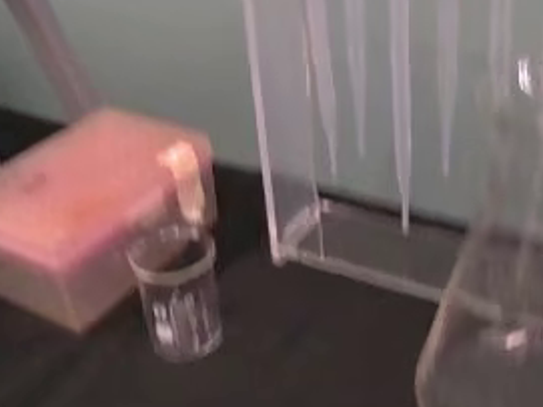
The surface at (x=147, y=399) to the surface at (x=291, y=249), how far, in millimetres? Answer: 116 millimetres
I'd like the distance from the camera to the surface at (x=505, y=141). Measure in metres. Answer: 0.254 metres
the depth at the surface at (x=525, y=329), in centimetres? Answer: 33.3 centimetres
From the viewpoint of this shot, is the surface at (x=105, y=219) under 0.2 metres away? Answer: No
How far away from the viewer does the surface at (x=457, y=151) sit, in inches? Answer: 27.0 inches
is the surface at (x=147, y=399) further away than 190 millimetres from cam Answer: Yes
